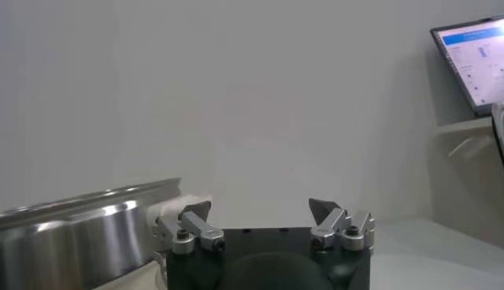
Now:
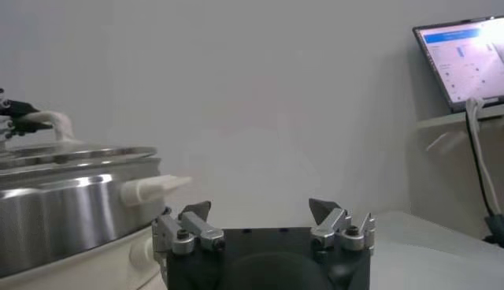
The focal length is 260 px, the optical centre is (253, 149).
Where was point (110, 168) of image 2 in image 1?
[135, 194]
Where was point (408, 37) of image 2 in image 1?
[425, 39]
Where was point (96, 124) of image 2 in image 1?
[114, 138]
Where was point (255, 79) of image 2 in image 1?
[269, 88]
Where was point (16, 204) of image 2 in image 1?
[48, 238]
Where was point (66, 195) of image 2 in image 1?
[94, 225]
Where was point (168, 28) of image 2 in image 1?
[182, 42]
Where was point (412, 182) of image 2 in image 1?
[434, 189]
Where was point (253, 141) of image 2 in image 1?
[269, 151]
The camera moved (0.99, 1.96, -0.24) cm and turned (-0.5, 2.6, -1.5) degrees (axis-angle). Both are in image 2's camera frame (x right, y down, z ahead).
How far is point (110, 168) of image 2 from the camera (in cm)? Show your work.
Match in image 1: (135, 194)
Lens distortion: small
Without the rotation = (135, 194) rotated by (0.5, -2.6, 1.5) degrees = (120, 189)
Shift in y = 189 − 168 = 21 px
Pixels from centre = 189 − 149 = 40 px
Depth = (focal length × move down − pixels from centre × move ahead) ÷ shift = (260 × 1.96 − 40 × (-0.24)) ÷ 21 = (509.6 − (-9.6)) ÷ 21 = 519.2 ÷ 21 = 24.7 cm
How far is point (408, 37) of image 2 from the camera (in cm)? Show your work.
Match in image 1: (425, 39)
Lens distortion: small
Without the rotation = (425, 39) rotated by (0.5, -2.6, 1.5) degrees = (412, 44)
Shift in y = 44 − 37 = 7 px, too small to triangulate
Depth ≈ 67.4 cm
